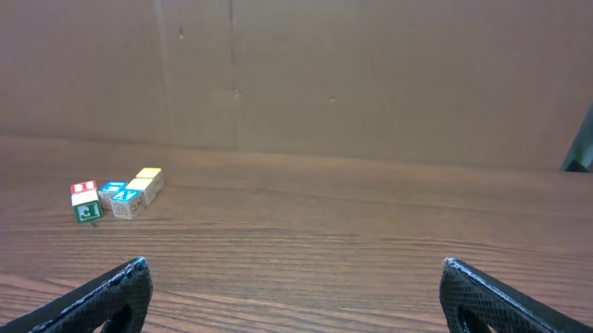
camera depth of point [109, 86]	616mm.
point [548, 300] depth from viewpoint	314mm.
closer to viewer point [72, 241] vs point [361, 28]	Point [72, 241].
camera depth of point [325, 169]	571mm.
